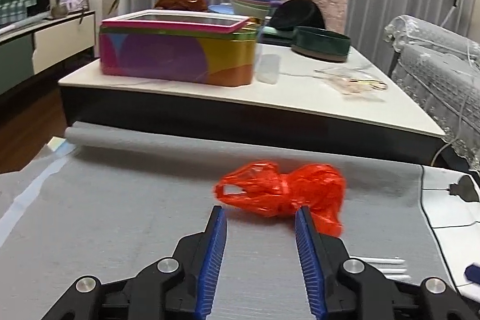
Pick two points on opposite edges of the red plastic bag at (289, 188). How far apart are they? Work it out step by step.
Physical size ≈ 12.0 cm
Endpoints: (232, 172), (341, 203)
Size in the image = sqrt((341 - 232)^2 + (203 - 172)^2) = 113 px
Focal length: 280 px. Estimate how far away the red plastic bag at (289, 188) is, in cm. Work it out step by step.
Distance from the camera = focal length * physical size / size in the image = 280 * 12.0 / 113 = 29.7 cm
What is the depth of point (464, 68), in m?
1.108
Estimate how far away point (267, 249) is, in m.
0.273
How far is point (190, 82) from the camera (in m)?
0.369
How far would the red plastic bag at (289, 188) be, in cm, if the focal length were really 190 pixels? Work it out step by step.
Distance from the camera = focal length * physical size / size in the image = 190 * 12.0 / 113 = 20.2 cm
